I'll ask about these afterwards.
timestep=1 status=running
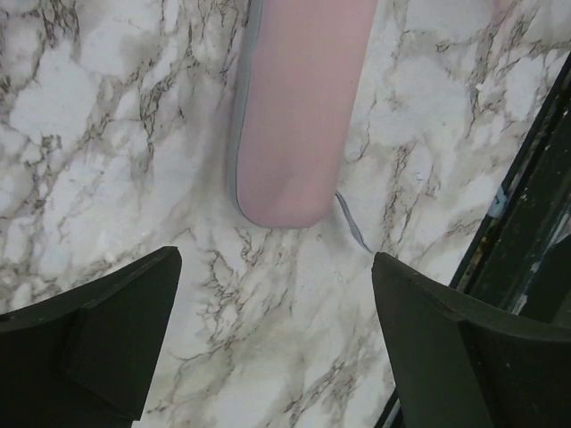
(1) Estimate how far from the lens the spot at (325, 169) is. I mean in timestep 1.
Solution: 23.9 centimeters
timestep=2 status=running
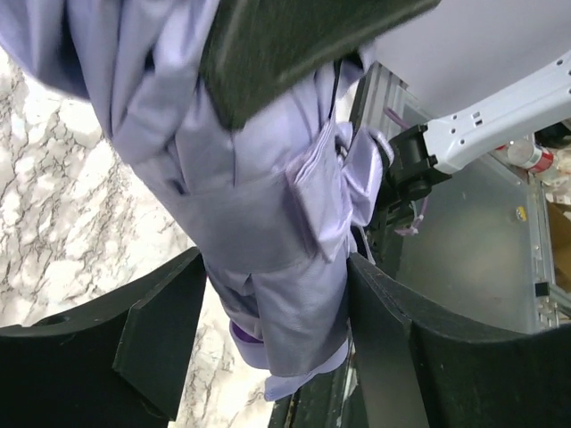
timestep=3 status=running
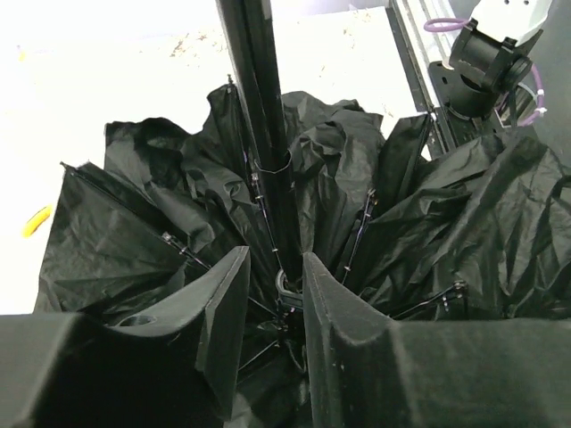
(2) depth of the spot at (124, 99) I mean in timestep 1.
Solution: 23.3 centimeters
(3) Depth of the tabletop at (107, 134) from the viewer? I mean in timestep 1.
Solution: 23.5 centimeters
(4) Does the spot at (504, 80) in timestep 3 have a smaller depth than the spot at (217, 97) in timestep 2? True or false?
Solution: false
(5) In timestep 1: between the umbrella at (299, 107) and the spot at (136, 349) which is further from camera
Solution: the umbrella at (299, 107)
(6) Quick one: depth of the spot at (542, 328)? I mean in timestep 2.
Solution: 70.7 centimeters
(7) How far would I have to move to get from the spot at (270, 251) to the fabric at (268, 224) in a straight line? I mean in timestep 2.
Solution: 1.1 centimeters
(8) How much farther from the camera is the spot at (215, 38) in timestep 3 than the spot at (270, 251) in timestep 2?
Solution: 55.3 centimeters
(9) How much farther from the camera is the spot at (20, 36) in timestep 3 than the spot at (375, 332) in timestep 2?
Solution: 58.0 centimeters
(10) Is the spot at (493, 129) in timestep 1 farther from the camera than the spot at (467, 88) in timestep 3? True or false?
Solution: false
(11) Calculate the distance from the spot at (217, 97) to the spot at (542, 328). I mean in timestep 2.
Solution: 87.1 centimeters
